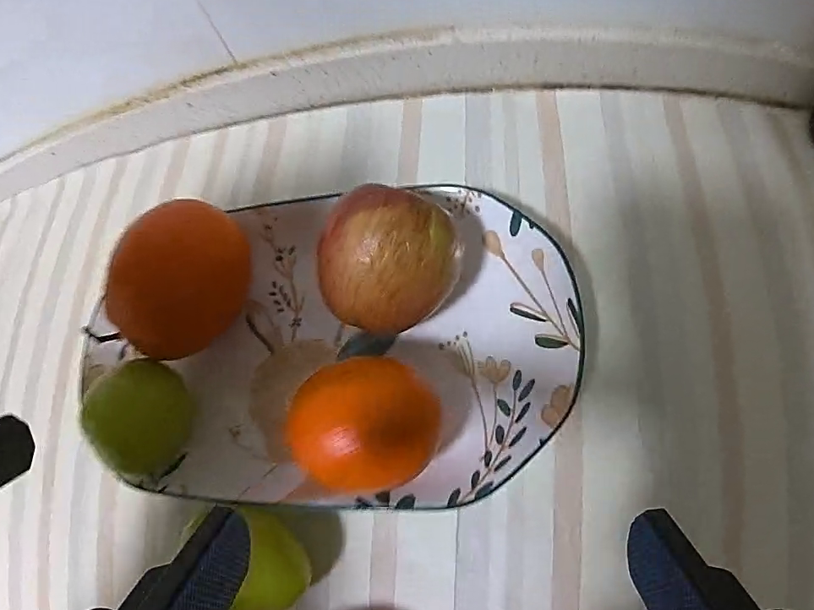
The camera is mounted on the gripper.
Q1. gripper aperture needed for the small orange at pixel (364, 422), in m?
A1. 0.061 m

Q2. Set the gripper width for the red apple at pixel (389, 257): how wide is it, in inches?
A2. 2.3 in

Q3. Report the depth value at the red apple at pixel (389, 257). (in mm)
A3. 199 mm

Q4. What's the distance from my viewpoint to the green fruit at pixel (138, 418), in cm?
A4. 21.1 cm

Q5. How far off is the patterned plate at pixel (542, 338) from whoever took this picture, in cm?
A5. 22.9 cm

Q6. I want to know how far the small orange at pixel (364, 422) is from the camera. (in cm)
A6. 18.5 cm

